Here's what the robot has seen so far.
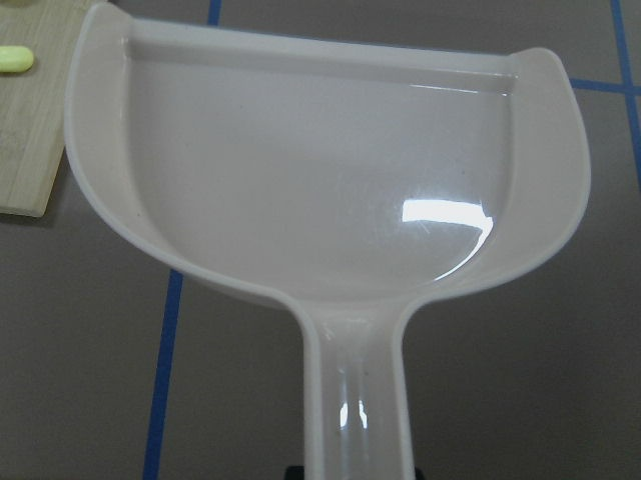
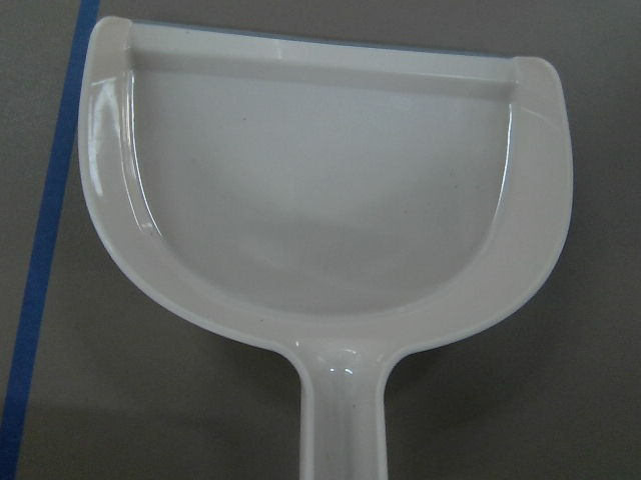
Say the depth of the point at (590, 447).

231mm.

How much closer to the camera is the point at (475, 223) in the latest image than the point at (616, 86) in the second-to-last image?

224mm.

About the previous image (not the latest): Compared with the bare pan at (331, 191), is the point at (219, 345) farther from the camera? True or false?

True.

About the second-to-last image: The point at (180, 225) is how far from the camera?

203mm.

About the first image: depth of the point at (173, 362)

346mm.

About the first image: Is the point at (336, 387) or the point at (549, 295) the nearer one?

The point at (336, 387).

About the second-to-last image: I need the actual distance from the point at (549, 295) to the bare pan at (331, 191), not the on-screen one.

261mm.

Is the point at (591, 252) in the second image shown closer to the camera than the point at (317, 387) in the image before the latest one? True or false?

False.

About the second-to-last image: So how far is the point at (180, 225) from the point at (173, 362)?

179mm.

